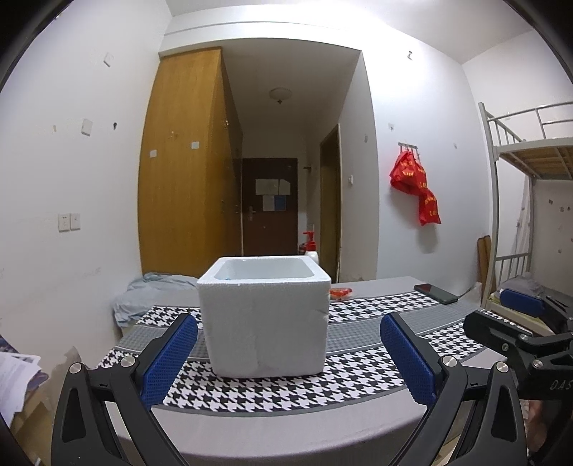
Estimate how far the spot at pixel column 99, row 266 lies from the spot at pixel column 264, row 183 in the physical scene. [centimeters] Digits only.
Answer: 338.3
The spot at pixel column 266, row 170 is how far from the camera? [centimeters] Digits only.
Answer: 395.5
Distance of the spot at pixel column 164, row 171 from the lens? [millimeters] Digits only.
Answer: 1414
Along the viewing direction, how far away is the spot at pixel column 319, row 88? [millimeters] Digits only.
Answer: 2167
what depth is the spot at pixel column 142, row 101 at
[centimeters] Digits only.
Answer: 119.2
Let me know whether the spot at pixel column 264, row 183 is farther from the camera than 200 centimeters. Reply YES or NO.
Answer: YES
